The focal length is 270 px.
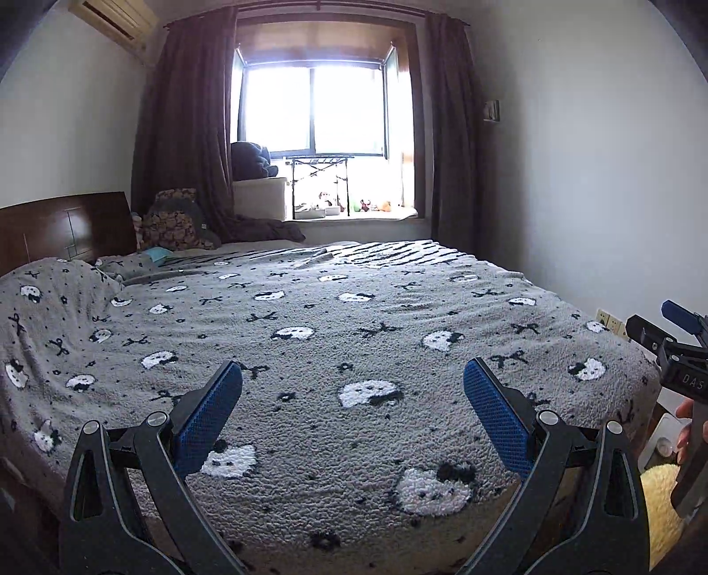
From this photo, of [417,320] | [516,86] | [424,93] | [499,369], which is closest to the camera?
[499,369]

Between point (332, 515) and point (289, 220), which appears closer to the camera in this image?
point (332, 515)

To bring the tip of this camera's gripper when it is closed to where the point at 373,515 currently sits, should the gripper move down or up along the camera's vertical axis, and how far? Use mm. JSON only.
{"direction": "down", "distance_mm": 198}

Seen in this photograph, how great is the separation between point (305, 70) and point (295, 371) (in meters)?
2.79

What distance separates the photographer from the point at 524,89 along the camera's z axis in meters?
1.22

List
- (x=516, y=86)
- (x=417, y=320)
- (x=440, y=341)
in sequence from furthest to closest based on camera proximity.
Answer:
(x=516, y=86) → (x=417, y=320) → (x=440, y=341)

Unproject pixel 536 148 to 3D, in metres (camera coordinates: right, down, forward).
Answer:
(1.170, -0.876, 1.303)

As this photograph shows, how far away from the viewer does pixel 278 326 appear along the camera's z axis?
612 mm

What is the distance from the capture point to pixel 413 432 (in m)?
0.31

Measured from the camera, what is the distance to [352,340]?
545 millimetres

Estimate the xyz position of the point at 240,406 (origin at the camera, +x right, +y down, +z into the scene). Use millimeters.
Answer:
(-169, 182, 352)

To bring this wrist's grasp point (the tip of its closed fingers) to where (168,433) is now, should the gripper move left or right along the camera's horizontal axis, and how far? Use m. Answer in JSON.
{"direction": "left", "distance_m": 0.055}

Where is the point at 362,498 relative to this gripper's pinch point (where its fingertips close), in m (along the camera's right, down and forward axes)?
(0.009, 0.188, 0.089)

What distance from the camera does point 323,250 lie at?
1.26 m

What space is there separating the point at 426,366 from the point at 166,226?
1.70 m

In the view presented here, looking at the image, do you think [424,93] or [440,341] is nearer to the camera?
[440,341]

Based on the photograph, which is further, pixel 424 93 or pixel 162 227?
pixel 424 93

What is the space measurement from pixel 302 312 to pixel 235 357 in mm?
229

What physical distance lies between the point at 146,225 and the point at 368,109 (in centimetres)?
221.2

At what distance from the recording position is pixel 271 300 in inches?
29.81

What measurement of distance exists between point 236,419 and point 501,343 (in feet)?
1.65

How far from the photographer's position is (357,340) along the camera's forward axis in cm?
54.0

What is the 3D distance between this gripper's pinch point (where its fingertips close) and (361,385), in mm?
305

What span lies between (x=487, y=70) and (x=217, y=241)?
2419 millimetres

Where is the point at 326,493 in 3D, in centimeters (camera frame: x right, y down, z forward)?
(-3.0, 22.3, 22.6)

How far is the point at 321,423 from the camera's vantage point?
328 mm

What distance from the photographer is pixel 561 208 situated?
1.22m
